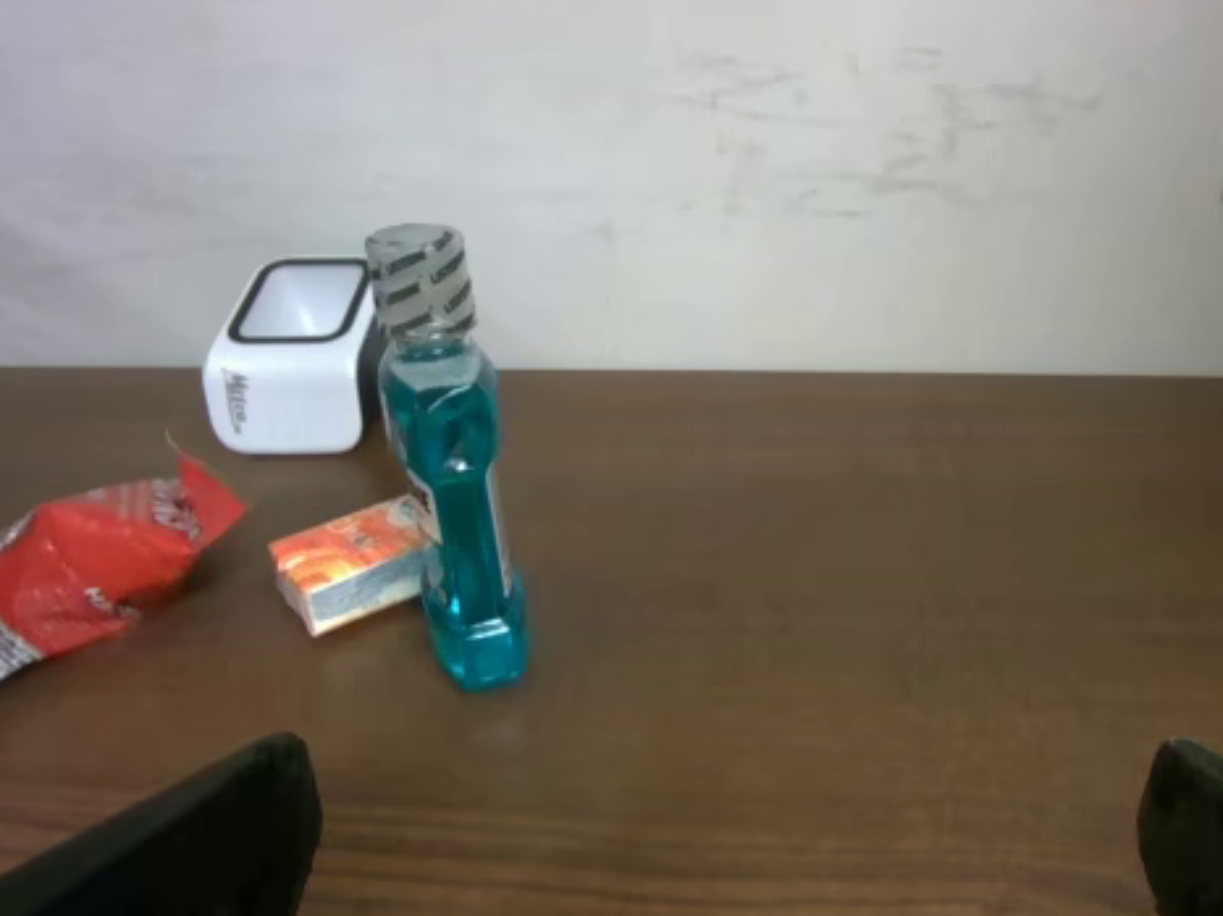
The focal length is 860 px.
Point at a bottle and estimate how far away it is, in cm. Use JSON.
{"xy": [436, 376], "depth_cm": 27.9}
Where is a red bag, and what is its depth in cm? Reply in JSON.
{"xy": [45, 591], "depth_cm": 34.3}
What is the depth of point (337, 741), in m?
0.318
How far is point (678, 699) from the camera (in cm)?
33.7
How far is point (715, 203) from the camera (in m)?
0.574
